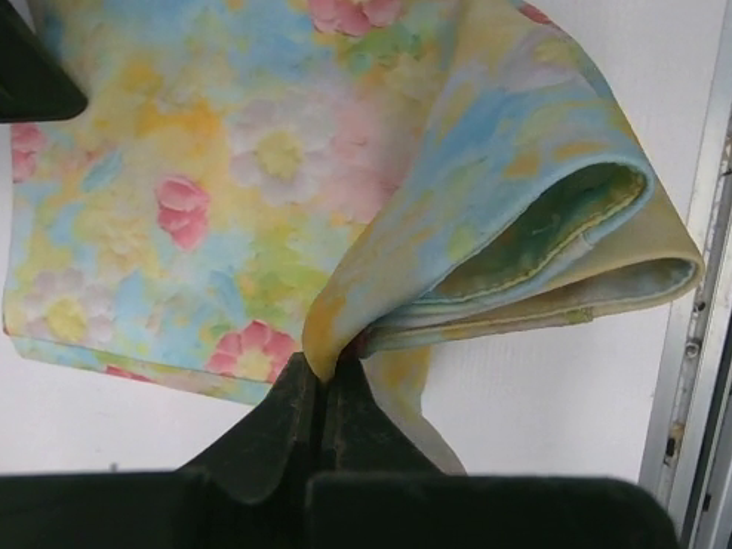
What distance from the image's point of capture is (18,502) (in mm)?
32

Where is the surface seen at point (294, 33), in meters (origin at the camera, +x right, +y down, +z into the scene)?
(-0.030, -0.100, 0.243)

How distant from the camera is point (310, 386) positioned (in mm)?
115

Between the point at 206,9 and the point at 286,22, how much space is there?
0.034 meters

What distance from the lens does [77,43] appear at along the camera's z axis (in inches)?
9.91

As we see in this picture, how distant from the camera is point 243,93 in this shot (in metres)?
0.254

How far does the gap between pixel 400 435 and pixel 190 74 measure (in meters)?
0.214

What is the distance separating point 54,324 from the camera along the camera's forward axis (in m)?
0.307

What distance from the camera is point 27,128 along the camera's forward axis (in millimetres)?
271

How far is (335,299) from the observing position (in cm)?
12.5

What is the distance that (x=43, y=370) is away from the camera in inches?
12.91

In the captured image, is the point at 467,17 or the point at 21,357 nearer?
the point at 467,17

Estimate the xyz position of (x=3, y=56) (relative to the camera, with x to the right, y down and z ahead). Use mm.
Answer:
(-136, -81, 215)

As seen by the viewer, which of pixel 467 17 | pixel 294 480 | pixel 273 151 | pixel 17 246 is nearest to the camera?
pixel 294 480

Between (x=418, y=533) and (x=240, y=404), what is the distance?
1.008 ft

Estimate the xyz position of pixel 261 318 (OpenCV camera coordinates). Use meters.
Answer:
(-0.052, 0.022, 0.288)

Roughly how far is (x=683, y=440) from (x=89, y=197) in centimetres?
33.2

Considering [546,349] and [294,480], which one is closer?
[294,480]

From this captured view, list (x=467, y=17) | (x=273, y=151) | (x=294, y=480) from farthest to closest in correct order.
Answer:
1. (x=273, y=151)
2. (x=467, y=17)
3. (x=294, y=480)

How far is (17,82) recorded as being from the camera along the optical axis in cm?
22.6

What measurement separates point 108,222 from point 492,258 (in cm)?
21.9

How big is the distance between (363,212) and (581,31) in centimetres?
11.8
